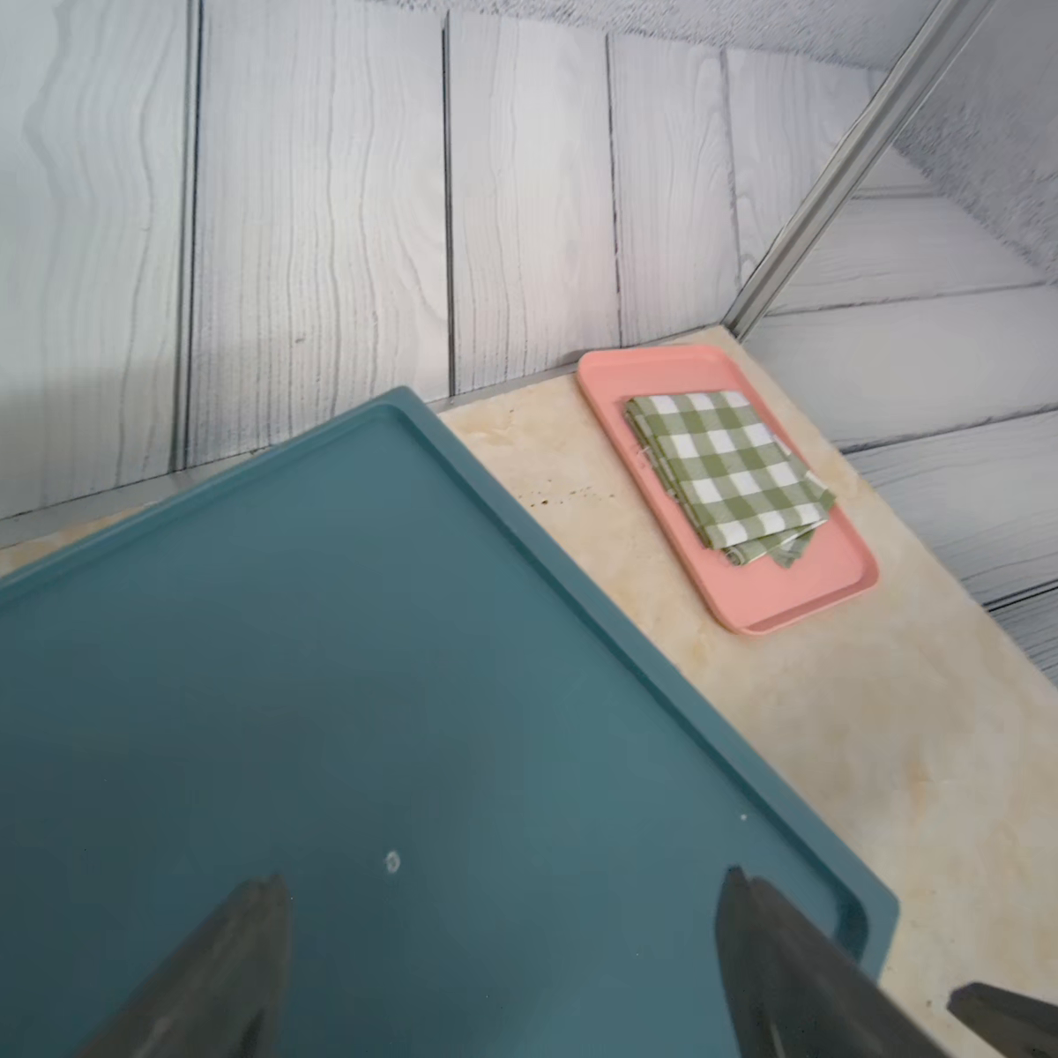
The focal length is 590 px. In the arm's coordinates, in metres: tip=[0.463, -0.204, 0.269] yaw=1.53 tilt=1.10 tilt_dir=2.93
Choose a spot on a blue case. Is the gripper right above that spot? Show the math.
Blue case: at (323, 670)
Spot straight below the gripper: (432, 921)
Gap right in the picture: about -0.030 m
Gap up in the picture: about 0.051 m
Picture right, in the arm's axes = (cos(yaw), sin(yaw)) = (cos(1.53), sin(1.53)) = (0.041, 0.999)
Picture up, in the arm's axes = (-sin(yaw), cos(yaw)) = (-0.999, 0.041)
Move = gap right * picture right + gap up * picture up = -0.030 * (0.041, 0.999) + 0.051 * (-0.999, 0.041) = (-0.052, -0.028) m
Target = tip + move = (0.463, -0.204) + (-0.052, -0.028) = (0.411, -0.232) m
Distance to move = sqrt((-0.052)^2 + (-0.028)^2) = 0.059 m
Lined up (within 0.02 m)? 0.059 >= 0.02, so no
